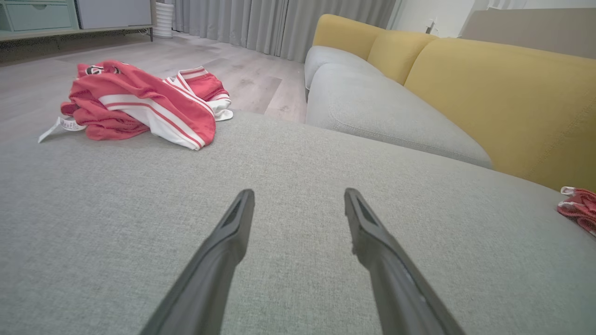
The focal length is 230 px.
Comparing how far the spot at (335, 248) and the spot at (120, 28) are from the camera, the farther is the spot at (120, 28).
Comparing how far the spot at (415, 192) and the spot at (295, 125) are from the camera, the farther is the spot at (295, 125).
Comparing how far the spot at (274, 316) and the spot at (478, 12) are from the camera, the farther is the spot at (478, 12).
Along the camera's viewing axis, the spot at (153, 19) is 2322 millimetres out.
